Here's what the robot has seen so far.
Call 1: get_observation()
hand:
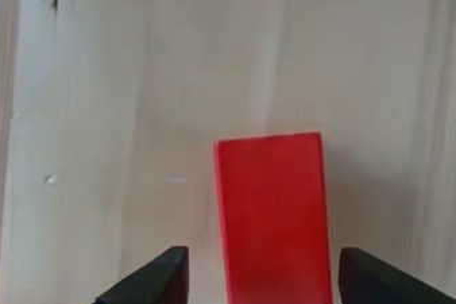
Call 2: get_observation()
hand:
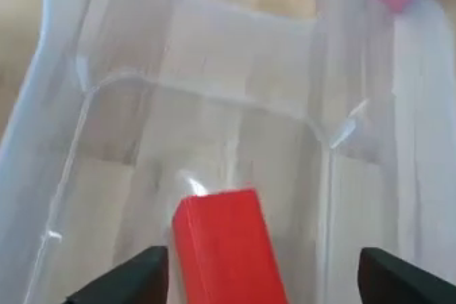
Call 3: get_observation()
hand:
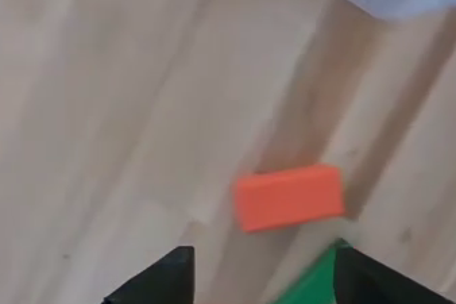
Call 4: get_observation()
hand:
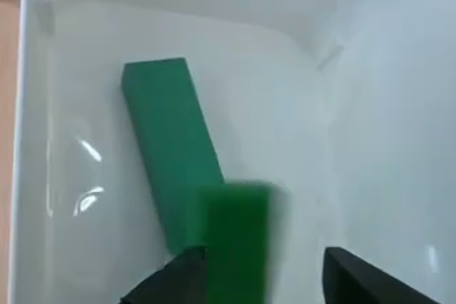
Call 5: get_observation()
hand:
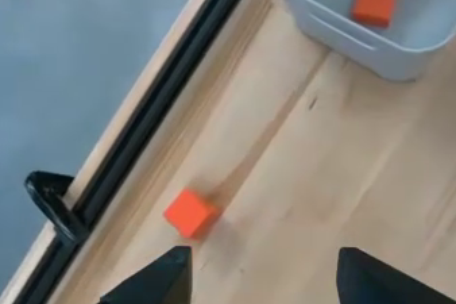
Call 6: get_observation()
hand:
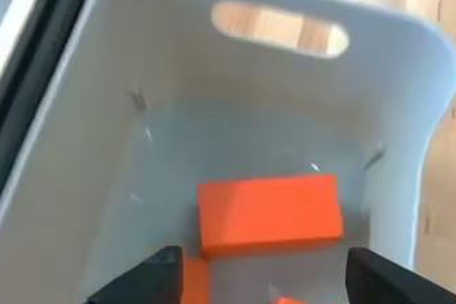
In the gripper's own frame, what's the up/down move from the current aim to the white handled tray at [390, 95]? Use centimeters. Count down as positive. -3.0
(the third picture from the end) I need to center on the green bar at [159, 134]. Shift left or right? left
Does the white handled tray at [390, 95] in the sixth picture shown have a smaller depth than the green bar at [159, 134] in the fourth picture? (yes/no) No.
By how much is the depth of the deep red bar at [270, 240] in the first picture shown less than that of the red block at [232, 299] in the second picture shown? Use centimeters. 3.4
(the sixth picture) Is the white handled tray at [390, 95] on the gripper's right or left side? right
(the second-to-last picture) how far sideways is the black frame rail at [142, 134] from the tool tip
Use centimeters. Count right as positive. -9.2
